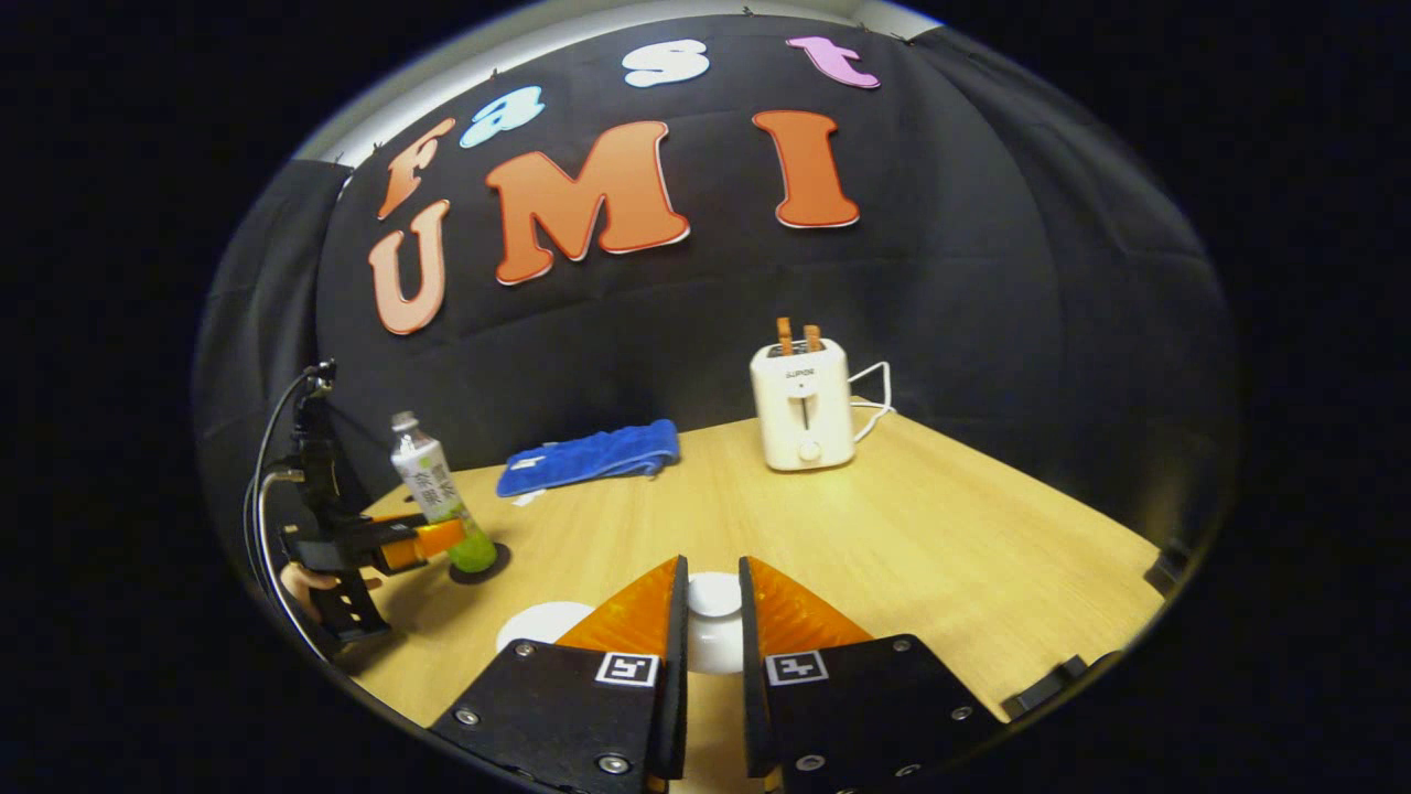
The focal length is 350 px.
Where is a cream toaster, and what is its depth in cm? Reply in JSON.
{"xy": [804, 407], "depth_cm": 42.4}
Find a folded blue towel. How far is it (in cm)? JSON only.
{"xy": [589, 455], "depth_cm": 59.8}
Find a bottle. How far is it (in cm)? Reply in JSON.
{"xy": [424, 492], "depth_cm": 25.6}
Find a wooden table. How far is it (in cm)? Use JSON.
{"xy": [937, 528], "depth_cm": 25.7}
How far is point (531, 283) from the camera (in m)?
0.578
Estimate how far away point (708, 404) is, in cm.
70.4
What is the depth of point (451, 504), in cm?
28.0
